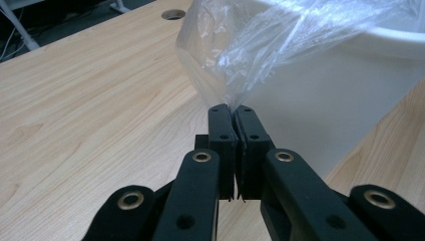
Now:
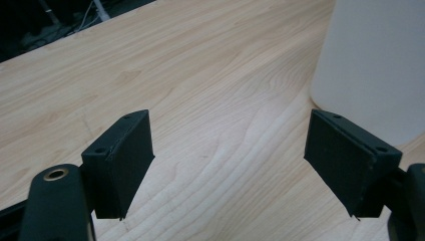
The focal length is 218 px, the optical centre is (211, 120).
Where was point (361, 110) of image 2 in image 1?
hidden
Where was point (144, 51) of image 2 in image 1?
[50, 99]
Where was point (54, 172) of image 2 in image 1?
on the gripper
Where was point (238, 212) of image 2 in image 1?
out of view
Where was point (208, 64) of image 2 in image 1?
[125, 109]
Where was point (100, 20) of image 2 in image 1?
[27, 49]
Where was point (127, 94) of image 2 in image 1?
[22, 157]
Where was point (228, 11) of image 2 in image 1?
[148, 46]
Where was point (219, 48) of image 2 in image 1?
[137, 89]
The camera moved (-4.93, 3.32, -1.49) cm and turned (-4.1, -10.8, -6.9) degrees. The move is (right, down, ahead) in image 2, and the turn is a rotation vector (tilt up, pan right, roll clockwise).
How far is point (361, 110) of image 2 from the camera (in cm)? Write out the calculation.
Same point in image 1: hidden, so can't triangulate
Estimated depth ≈ 19.2 cm
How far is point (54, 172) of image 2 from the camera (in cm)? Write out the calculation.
Same point in image 1: it moves with the camera, so can't triangulate
Estimated depth ≈ 6.9 cm
